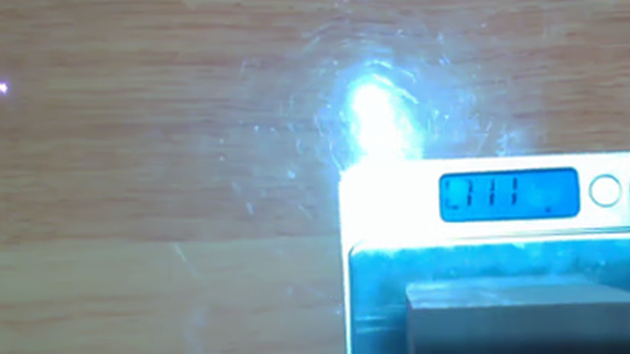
1. From where this photo was taken, how far away is the point at (384,125)? Give it in meters.
0.273 m
2. What's the depth to the point at (462,251)? Give it in meters.
0.255 m
3. If you stretched a string from the point at (454,156) straight to the point at (39,139), how long would it be? Give it in meters.
0.135 m
4. Camera-to-point at (454,156) range? Give it in meters.
0.270 m
5. Find out if the point at (39,139) is farther than 0.6 m from the camera
no
6. Please tell me the depth of the point at (312,13) as seen from the camera. Give it in meters.
0.277 m
